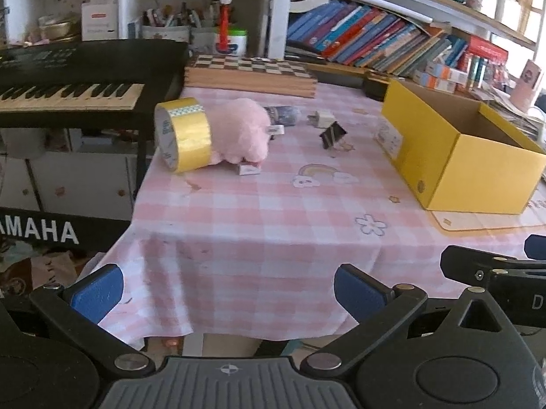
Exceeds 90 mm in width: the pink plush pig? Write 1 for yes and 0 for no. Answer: 0
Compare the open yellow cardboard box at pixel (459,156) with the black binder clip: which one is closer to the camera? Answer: open yellow cardboard box
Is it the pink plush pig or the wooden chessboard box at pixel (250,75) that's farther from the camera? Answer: wooden chessboard box
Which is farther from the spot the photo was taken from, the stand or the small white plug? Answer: stand
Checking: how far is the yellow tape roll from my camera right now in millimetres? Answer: 359
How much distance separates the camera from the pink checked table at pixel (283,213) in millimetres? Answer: 357
